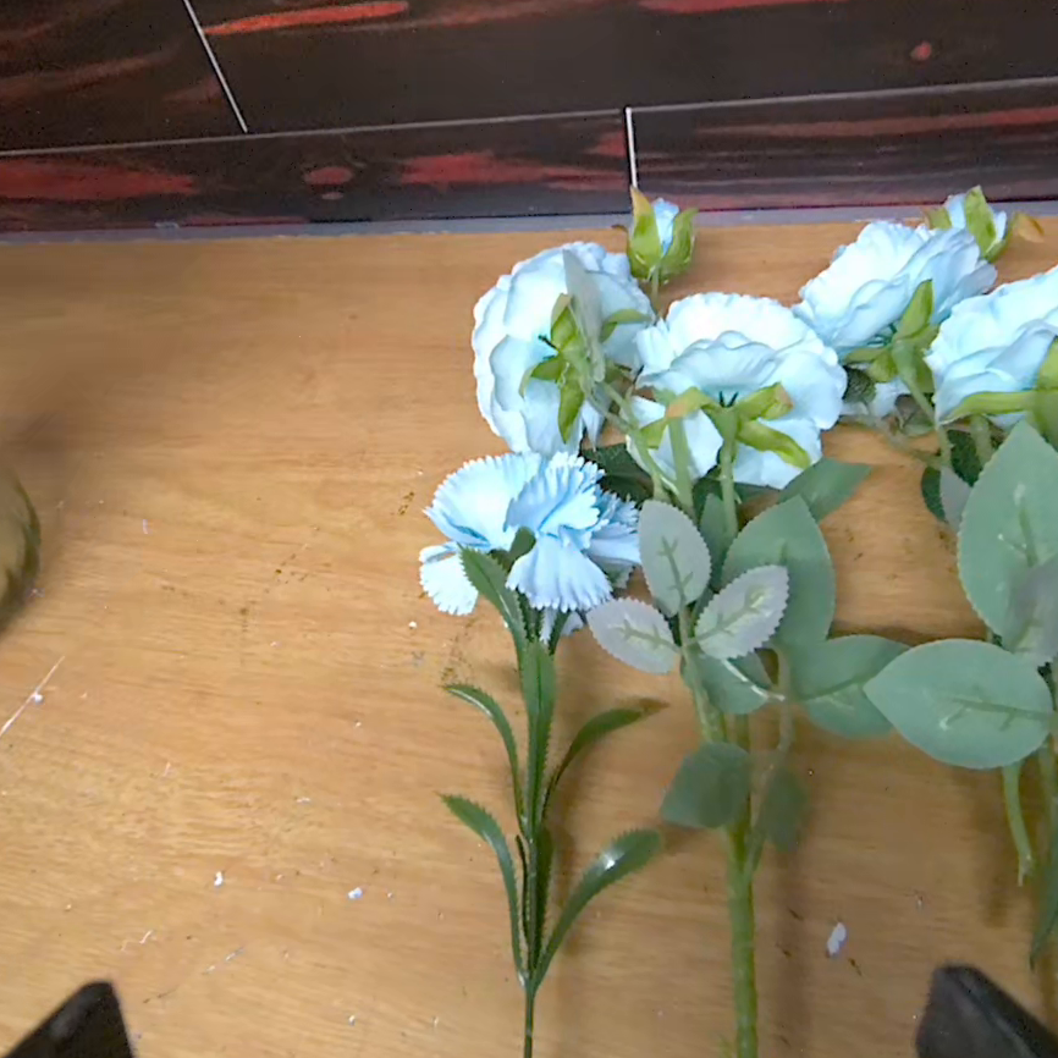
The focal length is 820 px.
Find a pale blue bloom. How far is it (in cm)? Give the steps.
Location: (514, 494)
Edges: (527, 453), (530, 603)
Apparent span = √((530 − 527)² + (603 − 453)²) = 150 px
Real span ≈ 4.4 cm
Distance = focal length × real span / apparent span = 820 × 4.4 / 150 = 24.1 cm
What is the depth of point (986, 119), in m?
0.374
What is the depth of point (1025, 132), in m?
0.374
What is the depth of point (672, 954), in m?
0.225
